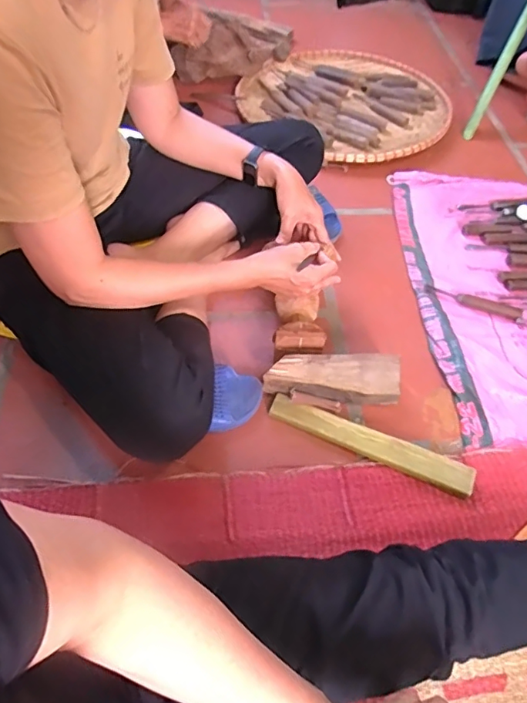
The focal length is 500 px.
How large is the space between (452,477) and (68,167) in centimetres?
59.5

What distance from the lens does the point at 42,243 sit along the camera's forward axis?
574 millimetres

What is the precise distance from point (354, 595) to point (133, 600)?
0.24 metres

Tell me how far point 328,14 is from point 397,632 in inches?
64.17

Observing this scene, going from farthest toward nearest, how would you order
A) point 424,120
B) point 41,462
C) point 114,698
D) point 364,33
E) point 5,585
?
point 364,33 → point 424,120 → point 41,462 → point 114,698 → point 5,585

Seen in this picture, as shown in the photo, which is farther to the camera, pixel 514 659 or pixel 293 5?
pixel 293 5

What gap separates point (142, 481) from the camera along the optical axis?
65.5 centimetres

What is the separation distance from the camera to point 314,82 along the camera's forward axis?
1.24 m

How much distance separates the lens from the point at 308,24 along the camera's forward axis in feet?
4.80

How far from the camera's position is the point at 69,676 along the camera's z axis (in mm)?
297

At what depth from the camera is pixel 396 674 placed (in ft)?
1.53

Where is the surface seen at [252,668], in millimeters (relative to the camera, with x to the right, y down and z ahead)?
(-8, 215, 341)

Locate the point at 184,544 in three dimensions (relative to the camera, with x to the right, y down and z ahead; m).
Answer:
(-0.094, 0.229, 0.598)

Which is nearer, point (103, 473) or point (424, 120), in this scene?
point (103, 473)

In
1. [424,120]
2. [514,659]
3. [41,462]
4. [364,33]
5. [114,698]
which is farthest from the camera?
[364,33]

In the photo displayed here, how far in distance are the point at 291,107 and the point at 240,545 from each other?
3.262 feet

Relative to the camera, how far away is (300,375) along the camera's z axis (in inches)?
27.97

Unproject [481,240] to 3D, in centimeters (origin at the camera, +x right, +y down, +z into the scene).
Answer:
(41.0, -21.0, 94.8)

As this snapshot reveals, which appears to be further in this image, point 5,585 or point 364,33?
point 364,33

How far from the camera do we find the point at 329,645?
45.0cm

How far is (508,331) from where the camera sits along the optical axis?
820 mm

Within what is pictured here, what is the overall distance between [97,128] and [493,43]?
44.27 inches

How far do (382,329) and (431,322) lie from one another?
3.15 inches
